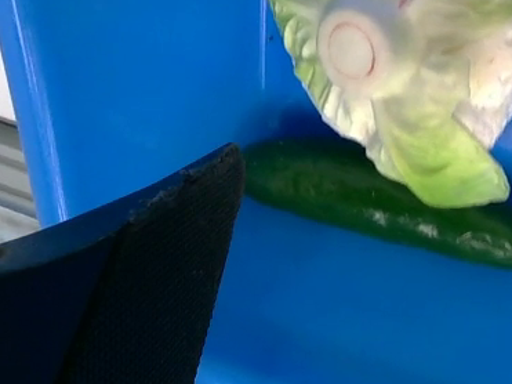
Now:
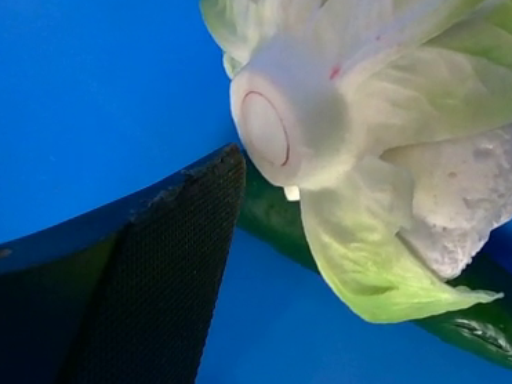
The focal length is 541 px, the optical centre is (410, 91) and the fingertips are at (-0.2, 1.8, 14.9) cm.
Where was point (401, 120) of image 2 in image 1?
[452, 28]
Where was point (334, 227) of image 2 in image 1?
[402, 123]
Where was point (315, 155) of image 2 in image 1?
[394, 60]
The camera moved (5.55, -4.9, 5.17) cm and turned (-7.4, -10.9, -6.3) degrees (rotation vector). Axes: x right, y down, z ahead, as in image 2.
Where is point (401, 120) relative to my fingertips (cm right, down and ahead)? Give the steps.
In image 1: (452, 28)
Lens distortion: small
Without the rotation = (452, 28) rotated by (7.4, 10.9, 6.3) degrees = (572, -37)
Shift in x = 572 - 401 = 171 px
Pixels from centre = 572 - 410 = 162 px
Depth = (focal length * move right - pixels from centre * move ahead) / shift = (541 * 5.55 - 162 * 5.17) / 171 = (3002.55 - 837.54) / 171 = 2165.01 / 171 = 12.7 cm
Right of the camera = (x - centre x) * depth / focal length = (401 - 410) * 12.7 / 541 = -0.2 cm
Down from the camera = (y - centre y) * depth / focal length = (120 - 91) * 12.7 / 541 = 0.7 cm
From the fingertips = (right, down, depth) - fingertips = (-0.2, 0.7, 12.7) - (-0.2, 1.8, 14.9) = (0.0, -1.1, -2.2) cm
Between the fingers? no
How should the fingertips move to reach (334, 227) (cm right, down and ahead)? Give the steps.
In image 1: (402, 123)
Lens distortion: small
Without the rotation = (402, 123) rotated by (7.4, 10.9, 6.3) degrees = (506, 58)
Shift in x = 506 - 334 = 172 px
Pixels from centre = 506 - 410 = 96 px
Depth = (focal length * move right - pixels from centre * move ahead) / shift = (541 * 5.55 - 96 * 5.17) / 172 = (3002.55 - 496.32) / 172 = 2506.23 / 172 = 14.6 cm
Right of the camera = (x - centre x) * depth / focal length = (334 - 410) * 14.6 / 541 = -2.1 cm
Down from the camera = (y - centre y) * depth / focal length = (227 - 91) * 14.6 / 541 = 3.7 cm
From the fingertips = (right, down, depth) - fingertips = (-2.1, 3.7, 14.6) - (-0.2, 1.8, 14.9) = (-1.9, 1.9, -0.3) cm
Between the fingers? yes
